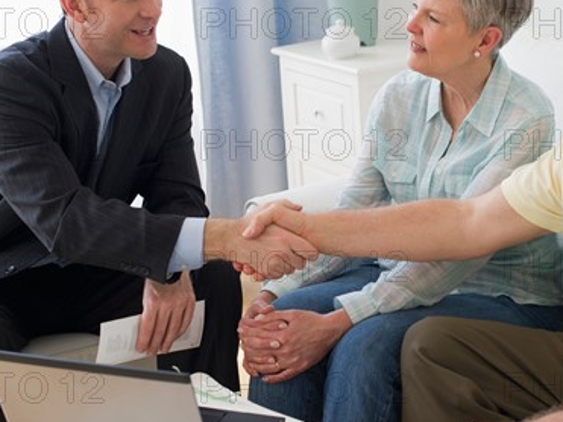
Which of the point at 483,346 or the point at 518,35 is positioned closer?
the point at 483,346

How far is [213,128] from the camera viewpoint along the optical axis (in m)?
4.00

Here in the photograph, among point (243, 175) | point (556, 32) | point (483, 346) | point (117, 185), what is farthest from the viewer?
point (243, 175)

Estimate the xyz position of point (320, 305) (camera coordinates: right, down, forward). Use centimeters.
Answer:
(8, 19, 245)

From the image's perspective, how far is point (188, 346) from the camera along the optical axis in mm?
2573

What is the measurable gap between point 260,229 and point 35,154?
0.47 metres

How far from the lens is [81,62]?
262cm

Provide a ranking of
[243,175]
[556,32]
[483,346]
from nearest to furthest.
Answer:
[483,346] → [556,32] → [243,175]

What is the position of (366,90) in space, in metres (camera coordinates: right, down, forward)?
(0.24, -0.34, 3.48)

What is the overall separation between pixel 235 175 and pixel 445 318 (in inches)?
77.4

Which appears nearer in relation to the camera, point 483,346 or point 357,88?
point 483,346

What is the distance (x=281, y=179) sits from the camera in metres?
4.18

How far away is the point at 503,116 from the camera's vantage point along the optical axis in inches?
94.5

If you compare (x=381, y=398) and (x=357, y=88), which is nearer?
(x=381, y=398)

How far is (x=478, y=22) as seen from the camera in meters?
2.40

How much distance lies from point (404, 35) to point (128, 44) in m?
1.50

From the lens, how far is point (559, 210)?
7.06ft

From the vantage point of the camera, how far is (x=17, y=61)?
255 cm

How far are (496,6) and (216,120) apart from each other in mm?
1717

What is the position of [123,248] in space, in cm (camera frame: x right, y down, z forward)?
(-31, 7, 241)

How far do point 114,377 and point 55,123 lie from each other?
3.15 feet

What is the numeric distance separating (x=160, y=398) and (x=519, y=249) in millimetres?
957

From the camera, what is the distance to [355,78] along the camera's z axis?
11.4ft
